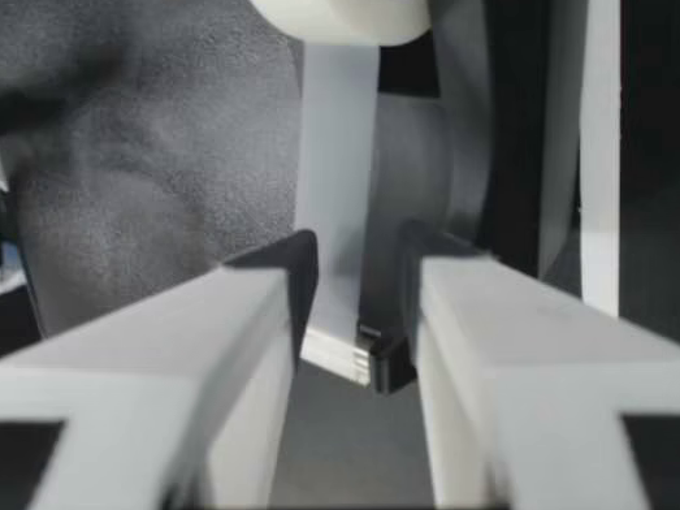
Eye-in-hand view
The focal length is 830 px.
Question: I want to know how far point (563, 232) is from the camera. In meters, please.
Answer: 0.196 meters.

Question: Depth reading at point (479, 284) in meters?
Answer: 0.091 meters.

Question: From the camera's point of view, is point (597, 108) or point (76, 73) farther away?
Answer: Point (76, 73).

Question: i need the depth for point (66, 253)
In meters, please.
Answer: 0.395 meters.

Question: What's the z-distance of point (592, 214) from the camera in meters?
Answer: 0.198 meters.

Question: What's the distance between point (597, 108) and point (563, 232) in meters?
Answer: 0.029 meters.

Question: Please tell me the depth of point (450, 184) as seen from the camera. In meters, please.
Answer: 0.171 meters.

